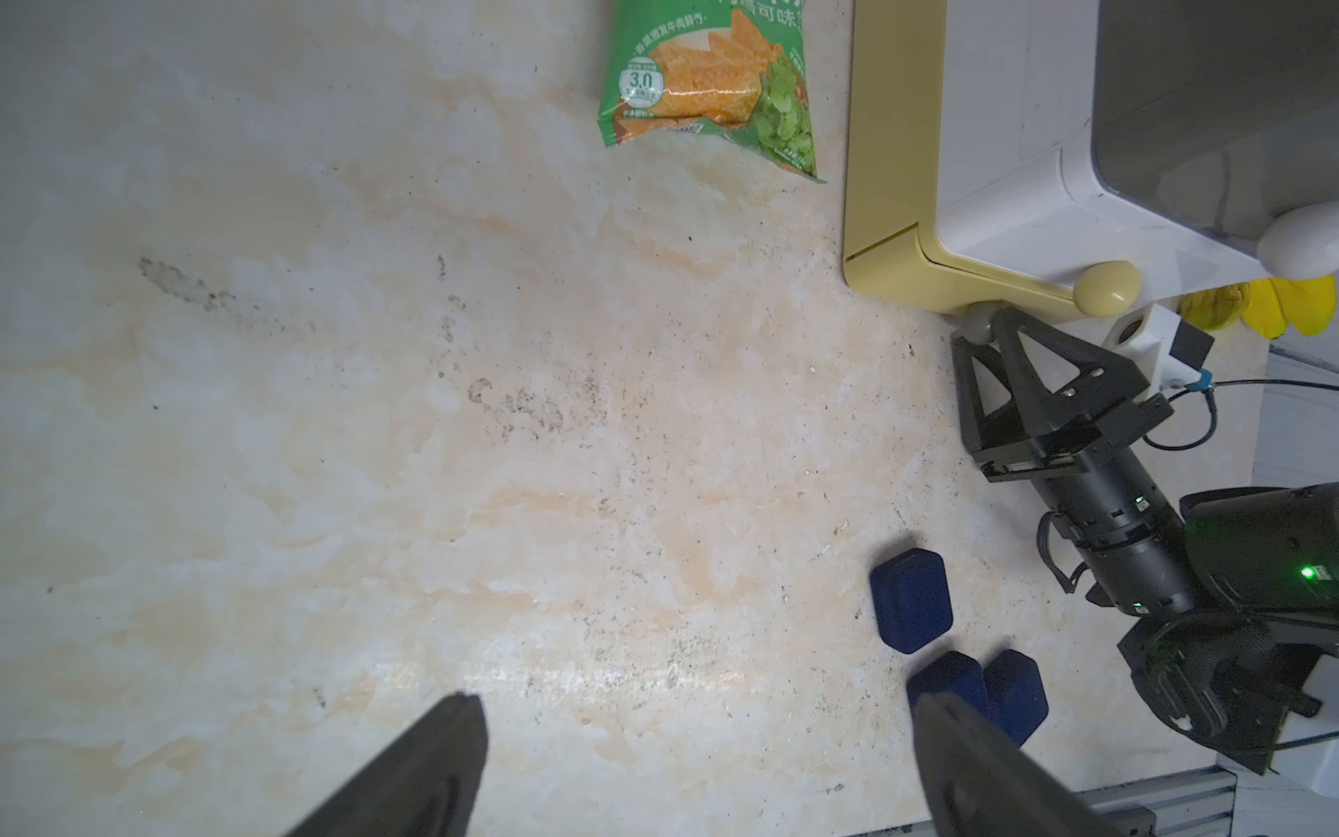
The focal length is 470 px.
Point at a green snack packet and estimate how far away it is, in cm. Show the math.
Pixel: (708, 59)
Opposite edges: (605, 89), (806, 89)
Size in the image = 806 - 605 = 201 px
Physical size ~ 10.2 cm
Depth = focal length * physical size / size in the image = 470 * 10.2 / 201 = 23.9 cm
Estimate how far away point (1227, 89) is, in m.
0.154
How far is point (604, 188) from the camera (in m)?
0.253
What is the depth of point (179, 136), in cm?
18.7
